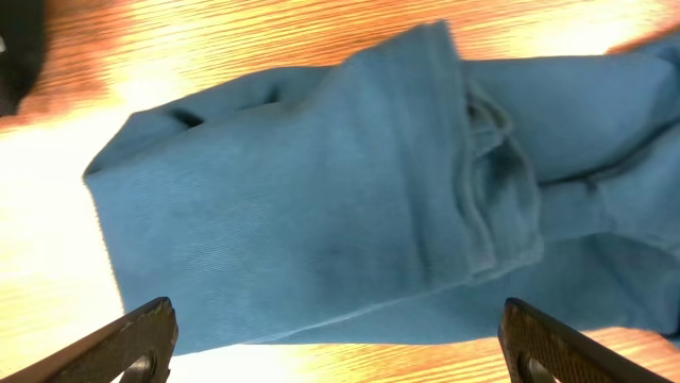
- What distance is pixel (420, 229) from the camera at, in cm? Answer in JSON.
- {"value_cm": 18.3}
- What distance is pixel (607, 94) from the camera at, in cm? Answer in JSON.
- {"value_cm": 20.7}
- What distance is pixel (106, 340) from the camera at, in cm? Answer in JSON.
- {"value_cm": 6.8}
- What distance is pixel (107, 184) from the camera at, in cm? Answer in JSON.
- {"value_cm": 16.4}
